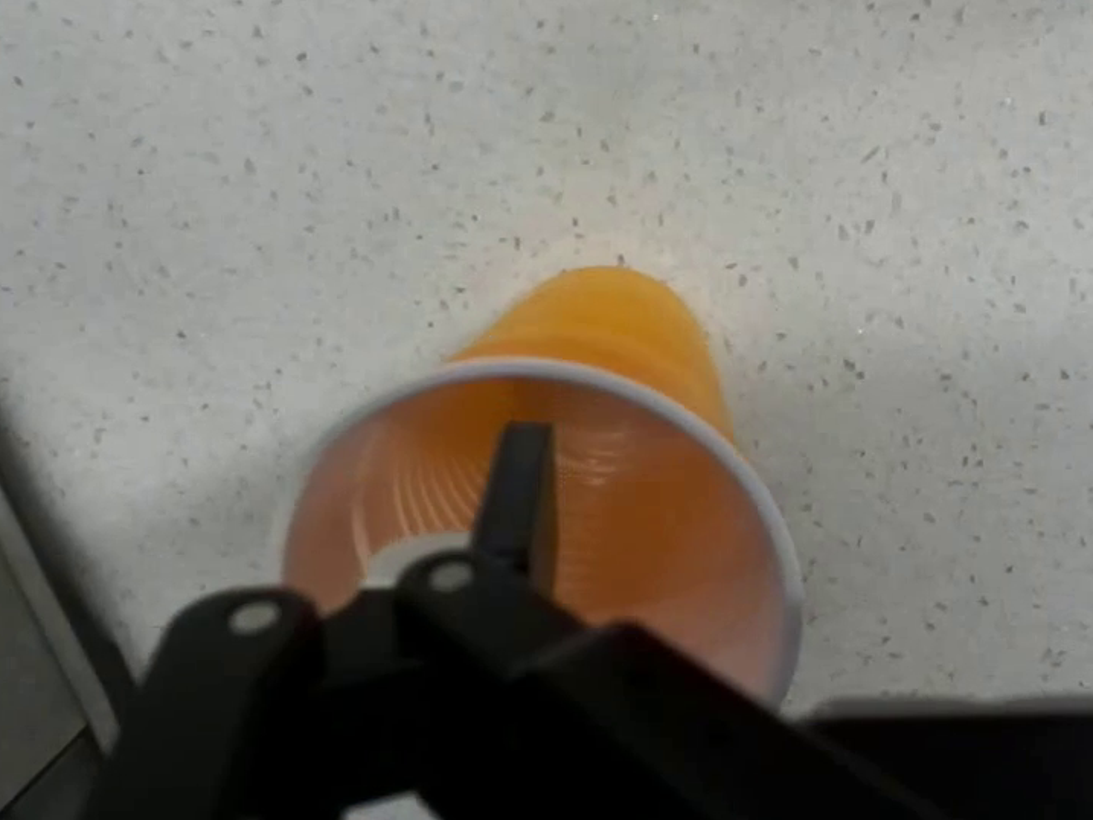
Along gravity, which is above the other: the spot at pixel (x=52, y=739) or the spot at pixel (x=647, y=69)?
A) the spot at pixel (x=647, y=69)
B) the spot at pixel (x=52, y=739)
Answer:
B
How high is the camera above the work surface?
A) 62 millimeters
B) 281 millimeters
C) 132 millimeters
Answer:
B
